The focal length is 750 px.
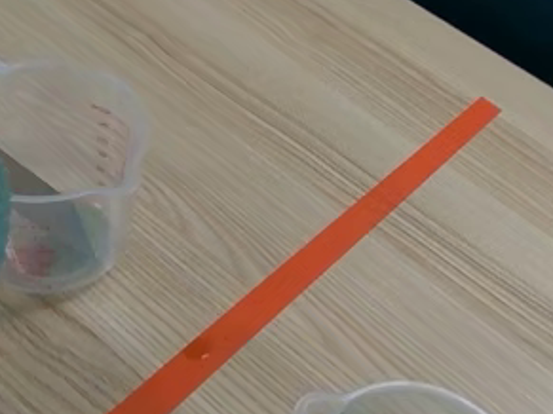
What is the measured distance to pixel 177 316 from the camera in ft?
1.30

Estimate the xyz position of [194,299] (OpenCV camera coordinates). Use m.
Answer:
(-0.042, 0.048, 0.405)

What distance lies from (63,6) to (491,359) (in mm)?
380

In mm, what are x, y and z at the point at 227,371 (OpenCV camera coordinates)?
(-23, 80, 380)

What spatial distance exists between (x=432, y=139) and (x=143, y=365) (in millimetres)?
257

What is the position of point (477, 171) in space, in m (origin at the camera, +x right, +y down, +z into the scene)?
(0.140, -0.024, 0.505)

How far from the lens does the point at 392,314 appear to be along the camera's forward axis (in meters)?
0.42

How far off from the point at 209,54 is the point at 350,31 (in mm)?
121

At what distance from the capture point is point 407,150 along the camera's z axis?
0.51m

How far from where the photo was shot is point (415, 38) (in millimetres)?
597

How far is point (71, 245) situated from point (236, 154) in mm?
145

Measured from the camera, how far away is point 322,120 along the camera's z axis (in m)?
0.51

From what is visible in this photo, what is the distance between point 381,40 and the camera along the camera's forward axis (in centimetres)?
58.9

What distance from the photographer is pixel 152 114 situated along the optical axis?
0.49 meters

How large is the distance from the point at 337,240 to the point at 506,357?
11.8 cm

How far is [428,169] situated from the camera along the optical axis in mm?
497

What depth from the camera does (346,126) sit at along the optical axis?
515 millimetres
